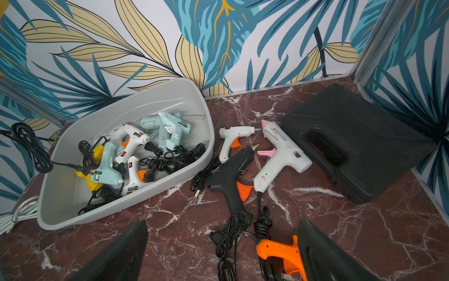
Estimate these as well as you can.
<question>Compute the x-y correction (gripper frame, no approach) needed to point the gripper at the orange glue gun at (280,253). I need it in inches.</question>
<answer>right 4.2 in, down 8.5 in</answer>
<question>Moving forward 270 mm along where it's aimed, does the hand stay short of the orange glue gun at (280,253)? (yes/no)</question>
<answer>no</answer>
